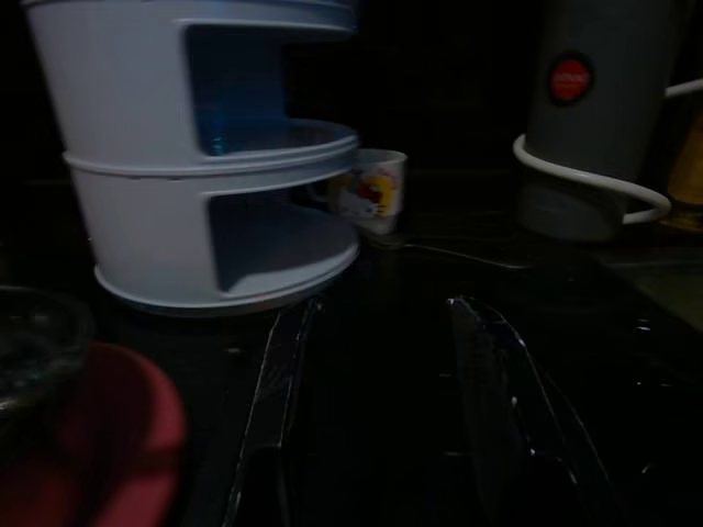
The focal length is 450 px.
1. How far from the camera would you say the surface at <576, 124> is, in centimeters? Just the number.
43.7
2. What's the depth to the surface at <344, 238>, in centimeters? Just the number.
44.0
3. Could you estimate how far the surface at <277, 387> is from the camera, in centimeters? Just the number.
7.2
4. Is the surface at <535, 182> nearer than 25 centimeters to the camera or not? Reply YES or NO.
NO
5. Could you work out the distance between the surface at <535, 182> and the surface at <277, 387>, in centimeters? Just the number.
47.6
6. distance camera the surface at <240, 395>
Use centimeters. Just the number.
7.2
